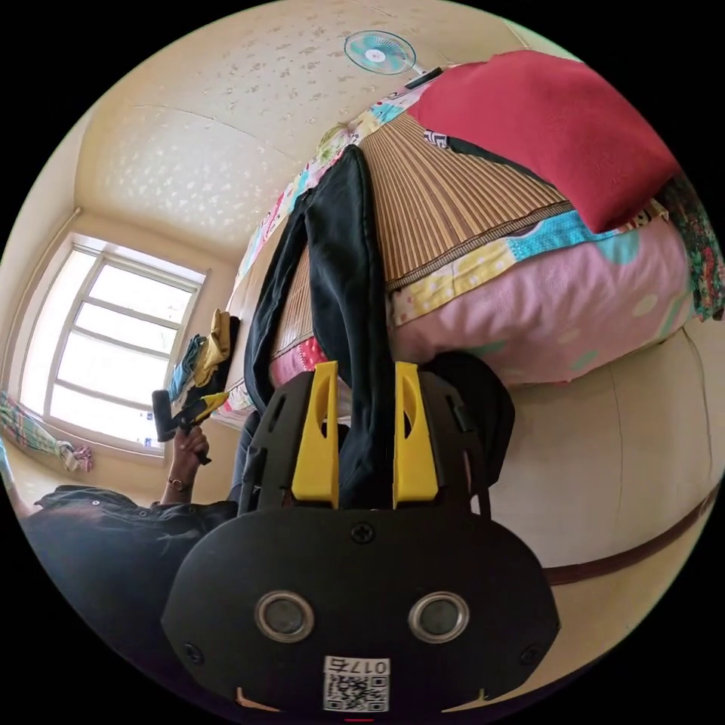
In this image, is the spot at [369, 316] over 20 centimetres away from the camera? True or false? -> True
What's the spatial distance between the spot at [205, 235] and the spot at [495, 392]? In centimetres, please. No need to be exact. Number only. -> 286
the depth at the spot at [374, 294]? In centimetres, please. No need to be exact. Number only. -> 28
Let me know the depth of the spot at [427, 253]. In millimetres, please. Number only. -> 248
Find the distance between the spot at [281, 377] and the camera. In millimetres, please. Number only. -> 477
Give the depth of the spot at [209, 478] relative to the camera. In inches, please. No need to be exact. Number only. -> 63
